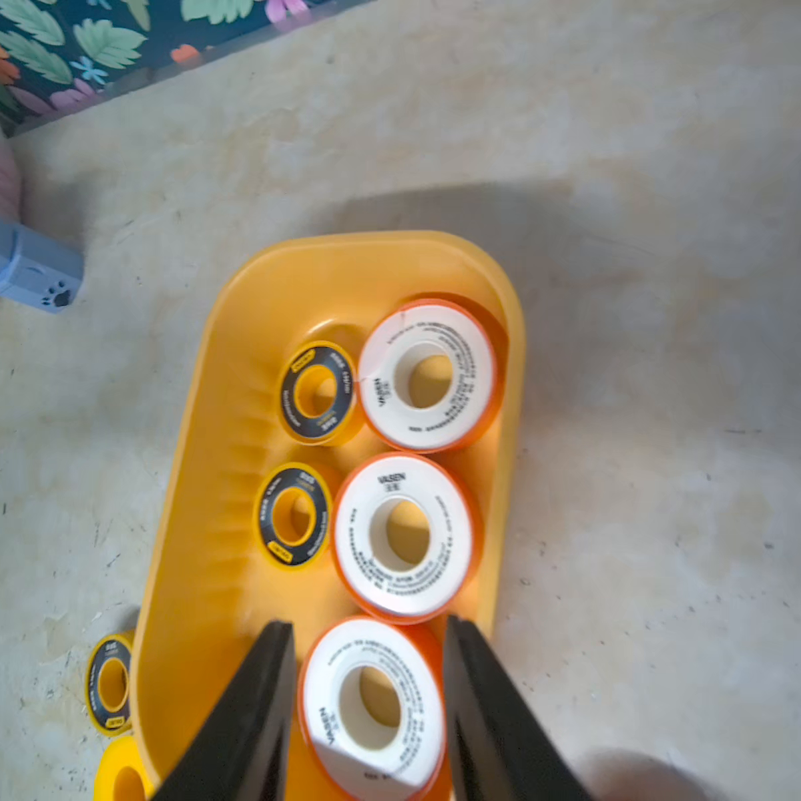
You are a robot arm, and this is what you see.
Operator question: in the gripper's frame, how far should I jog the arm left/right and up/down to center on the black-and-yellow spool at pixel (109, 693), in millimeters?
155mm to the left and 201mm down
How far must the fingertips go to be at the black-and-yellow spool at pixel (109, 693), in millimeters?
approx 277mm
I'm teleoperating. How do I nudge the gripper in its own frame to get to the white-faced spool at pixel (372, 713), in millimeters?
10mm to the right, 138mm down and 66mm forward
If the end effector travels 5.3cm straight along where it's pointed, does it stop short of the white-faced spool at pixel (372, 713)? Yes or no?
yes
